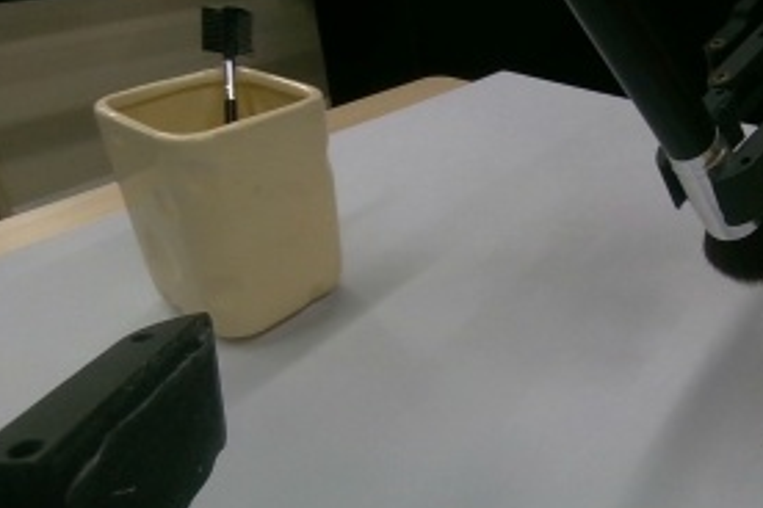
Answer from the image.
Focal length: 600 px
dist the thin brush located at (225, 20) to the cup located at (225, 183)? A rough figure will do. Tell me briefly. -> Close to 106 millimetres.
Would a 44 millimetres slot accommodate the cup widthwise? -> Nope.
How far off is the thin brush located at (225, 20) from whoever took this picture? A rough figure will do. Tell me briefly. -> 298 millimetres, roughly.
